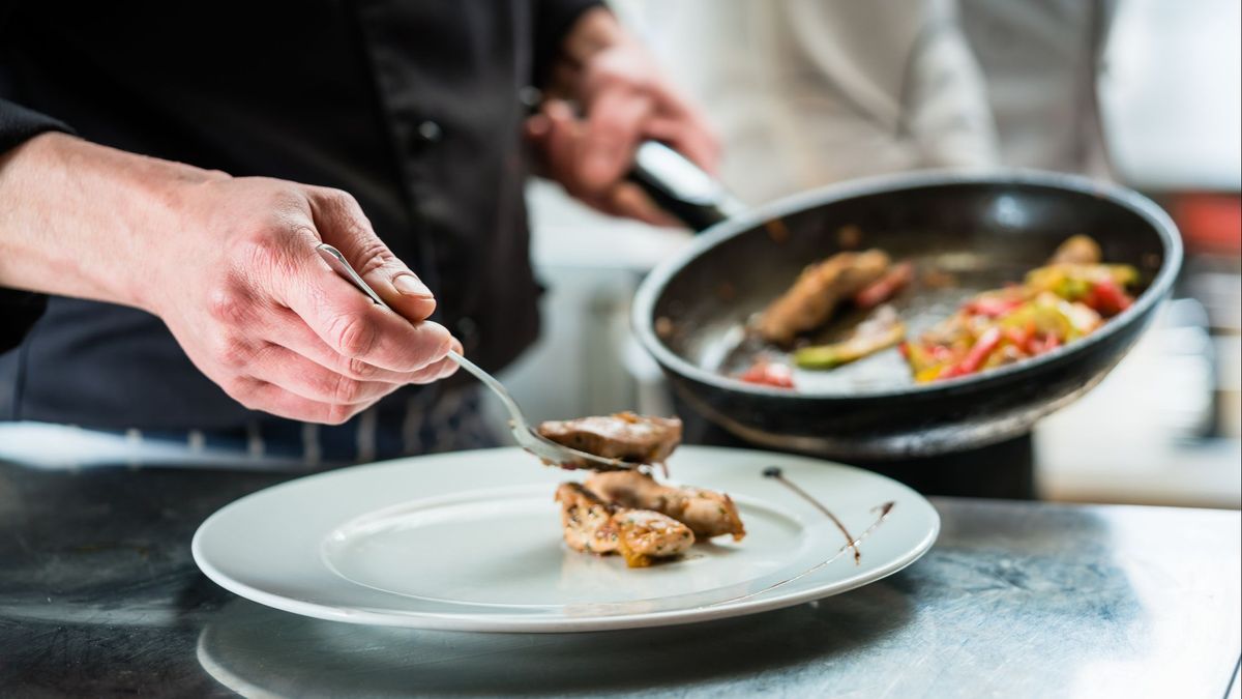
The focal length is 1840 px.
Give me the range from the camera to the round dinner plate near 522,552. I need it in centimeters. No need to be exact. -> 72 centimeters
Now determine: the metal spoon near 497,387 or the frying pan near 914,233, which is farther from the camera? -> the frying pan
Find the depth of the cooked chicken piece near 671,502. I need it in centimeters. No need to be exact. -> 73 centimeters
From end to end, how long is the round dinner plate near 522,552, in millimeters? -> 289 millimeters
